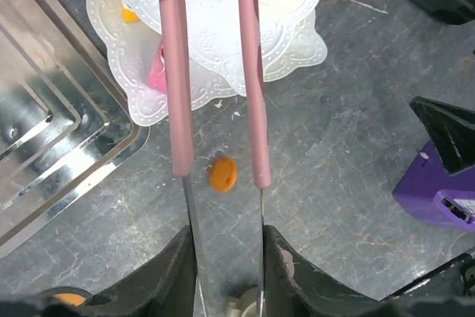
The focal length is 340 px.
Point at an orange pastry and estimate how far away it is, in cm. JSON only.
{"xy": [223, 174], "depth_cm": 41.9}
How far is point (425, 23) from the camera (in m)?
0.450
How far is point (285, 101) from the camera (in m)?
0.427
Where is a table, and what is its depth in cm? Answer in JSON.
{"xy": [343, 149], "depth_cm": 45.0}
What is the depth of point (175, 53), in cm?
10.5
